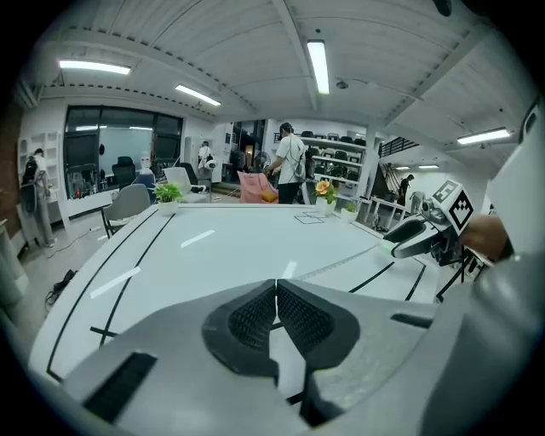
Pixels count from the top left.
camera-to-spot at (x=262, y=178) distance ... 98.5 inches
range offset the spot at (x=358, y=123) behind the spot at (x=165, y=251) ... 96.6 inches
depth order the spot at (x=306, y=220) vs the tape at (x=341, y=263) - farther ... the spot at (x=306, y=220)
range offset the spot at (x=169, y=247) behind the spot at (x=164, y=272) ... 2.2 inches
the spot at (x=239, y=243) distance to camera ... 10.5 inches
